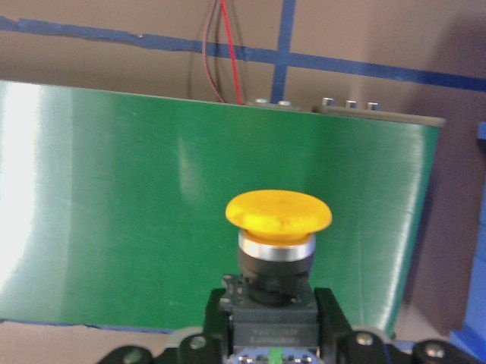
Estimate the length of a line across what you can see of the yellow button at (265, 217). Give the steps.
Real size ≈ 4.3 cm
Edges: (226, 217), (331, 217)
Size in the image = 331 - 226 = 105 px
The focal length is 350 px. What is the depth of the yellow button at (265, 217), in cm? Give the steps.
Depth = focal length * real size / size in the image = 350 * 4.3 / 105 = 14.3 cm
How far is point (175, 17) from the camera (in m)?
0.259
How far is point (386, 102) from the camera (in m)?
0.280
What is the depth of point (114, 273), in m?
0.220
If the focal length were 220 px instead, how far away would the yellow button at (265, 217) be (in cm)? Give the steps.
Depth = focal length * real size / size in the image = 220 * 4.3 / 105 = 9.0 cm
